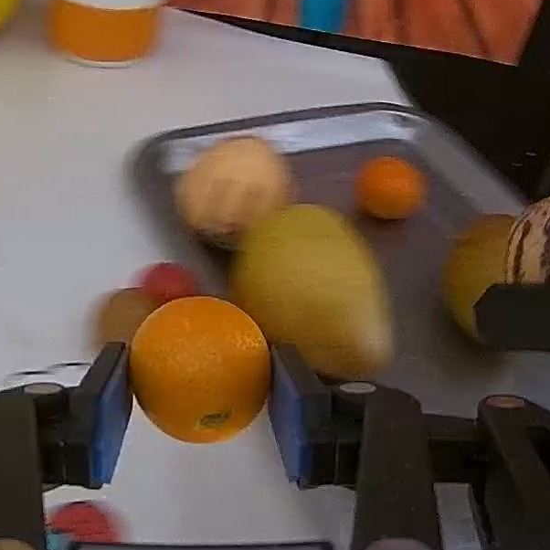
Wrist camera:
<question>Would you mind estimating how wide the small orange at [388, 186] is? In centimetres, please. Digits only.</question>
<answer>3.7</answer>
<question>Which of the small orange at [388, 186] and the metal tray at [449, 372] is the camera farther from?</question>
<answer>small orange</answer>
